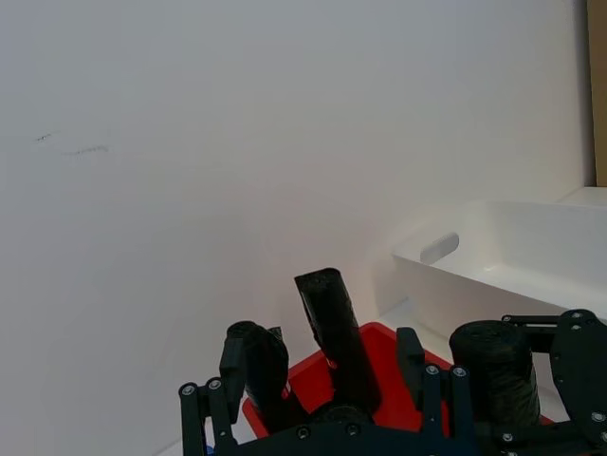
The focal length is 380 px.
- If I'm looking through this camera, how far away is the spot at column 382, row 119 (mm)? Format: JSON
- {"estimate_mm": 515}
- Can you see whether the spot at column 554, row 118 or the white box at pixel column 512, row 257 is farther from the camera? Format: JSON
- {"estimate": "spot at column 554, row 118"}
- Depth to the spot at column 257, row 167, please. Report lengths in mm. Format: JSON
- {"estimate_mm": 446}
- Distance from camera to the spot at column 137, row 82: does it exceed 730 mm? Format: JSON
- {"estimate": false}
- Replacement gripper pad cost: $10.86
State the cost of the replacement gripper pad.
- The replacement gripper pad costs $10.86.
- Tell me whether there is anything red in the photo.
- Yes, there is a red container near the bottom.
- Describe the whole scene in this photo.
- A black robotic gripper reaches in from the bottom of the view, with dark cylindrical objects and a red container around it. A white container with a handle cutout sits to the right, and a strip of brown shows at the upper right edge. Most of the background is a plain pale surface with a couple of faint dark marks.
